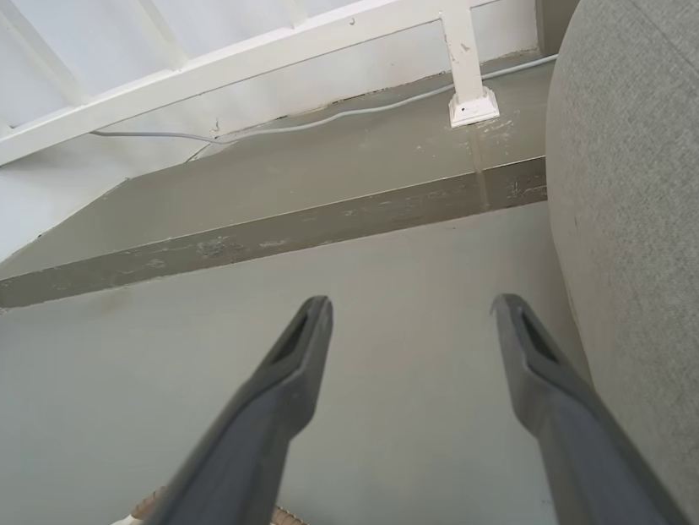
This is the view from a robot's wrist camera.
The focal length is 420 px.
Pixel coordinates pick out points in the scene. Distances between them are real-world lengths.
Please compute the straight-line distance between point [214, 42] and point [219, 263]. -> 430 millimetres.
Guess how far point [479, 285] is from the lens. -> 485 millimetres.
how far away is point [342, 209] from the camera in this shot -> 594 millimetres.
